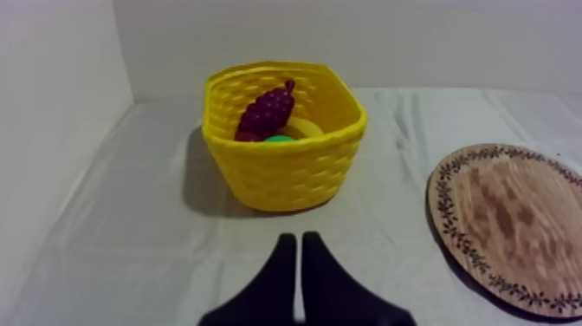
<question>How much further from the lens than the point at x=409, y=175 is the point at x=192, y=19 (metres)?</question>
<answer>0.15 m</answer>
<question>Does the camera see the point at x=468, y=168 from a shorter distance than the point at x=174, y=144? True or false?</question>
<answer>True</answer>
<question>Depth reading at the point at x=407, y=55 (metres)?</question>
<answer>0.65 m</answer>
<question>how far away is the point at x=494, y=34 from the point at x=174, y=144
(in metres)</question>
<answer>0.71 m</answer>
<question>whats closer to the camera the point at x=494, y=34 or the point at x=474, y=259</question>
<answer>The point at x=474, y=259</answer>
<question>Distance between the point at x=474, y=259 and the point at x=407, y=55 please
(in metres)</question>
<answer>0.47 m</answer>
